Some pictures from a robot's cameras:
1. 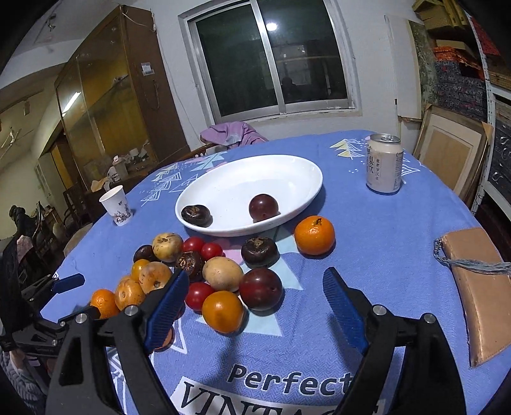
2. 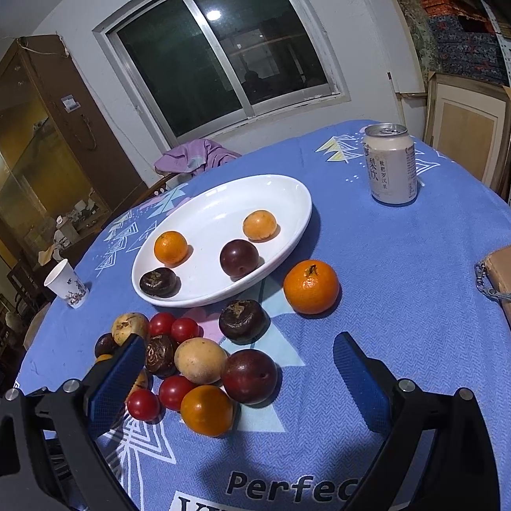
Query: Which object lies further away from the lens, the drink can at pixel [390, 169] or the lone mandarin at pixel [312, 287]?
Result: The drink can
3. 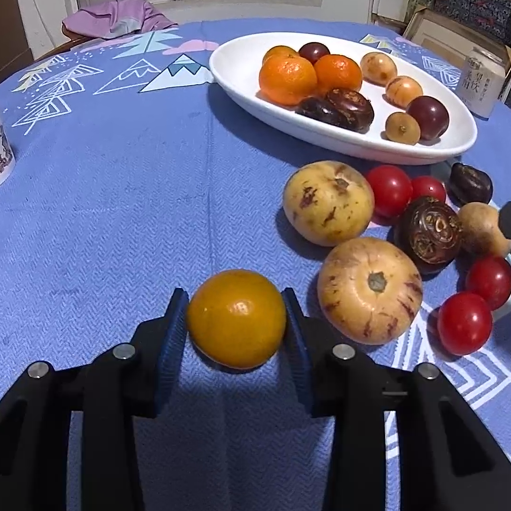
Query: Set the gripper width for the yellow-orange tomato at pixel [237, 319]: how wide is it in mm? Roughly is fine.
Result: 36mm
